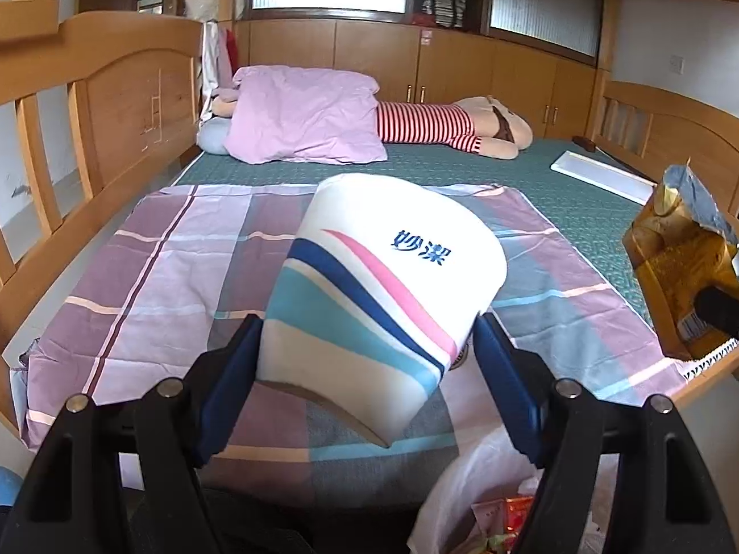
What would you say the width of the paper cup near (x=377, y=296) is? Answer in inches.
2.6
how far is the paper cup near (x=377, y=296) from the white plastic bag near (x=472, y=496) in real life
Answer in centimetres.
33.7
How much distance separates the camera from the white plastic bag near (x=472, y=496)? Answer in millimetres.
280
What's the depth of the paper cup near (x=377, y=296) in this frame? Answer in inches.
4.0
